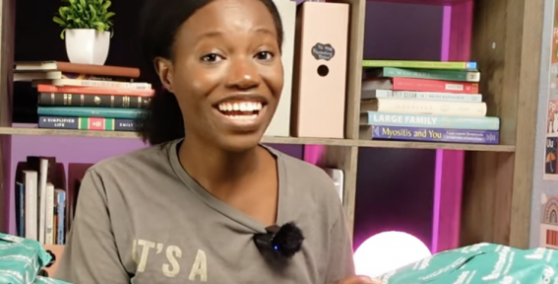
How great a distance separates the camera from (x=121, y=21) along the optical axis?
3.02 m

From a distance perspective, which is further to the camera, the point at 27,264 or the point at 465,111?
the point at 465,111

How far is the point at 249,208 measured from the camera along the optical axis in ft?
4.29

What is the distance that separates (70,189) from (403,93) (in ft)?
3.00

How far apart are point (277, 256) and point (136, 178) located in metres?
0.26

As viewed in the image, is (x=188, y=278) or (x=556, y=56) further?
(x=556, y=56)

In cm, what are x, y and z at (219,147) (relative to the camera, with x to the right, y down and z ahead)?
(-9, 1, 125)

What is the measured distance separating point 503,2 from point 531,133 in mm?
374

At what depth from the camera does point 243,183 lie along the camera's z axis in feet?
4.35

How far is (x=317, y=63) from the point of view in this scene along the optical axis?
2.16 m

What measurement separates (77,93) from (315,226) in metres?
0.93

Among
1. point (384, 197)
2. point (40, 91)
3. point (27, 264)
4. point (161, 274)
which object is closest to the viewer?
point (27, 264)

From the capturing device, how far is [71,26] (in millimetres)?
2126

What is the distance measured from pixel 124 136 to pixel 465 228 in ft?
3.53

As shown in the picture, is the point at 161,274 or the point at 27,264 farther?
the point at 161,274

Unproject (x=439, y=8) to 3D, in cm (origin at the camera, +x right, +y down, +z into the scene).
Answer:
(52, -43, 269)

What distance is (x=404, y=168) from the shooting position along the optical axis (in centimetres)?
270

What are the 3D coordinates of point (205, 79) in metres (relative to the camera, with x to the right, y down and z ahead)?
(-0.11, -0.09, 1.21)

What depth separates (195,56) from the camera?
124 cm

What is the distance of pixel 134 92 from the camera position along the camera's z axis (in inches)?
81.9

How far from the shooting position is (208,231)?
126 centimetres

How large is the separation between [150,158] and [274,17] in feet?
1.01

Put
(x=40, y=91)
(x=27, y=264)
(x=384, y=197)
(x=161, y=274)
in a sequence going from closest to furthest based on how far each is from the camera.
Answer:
(x=27, y=264), (x=161, y=274), (x=40, y=91), (x=384, y=197)
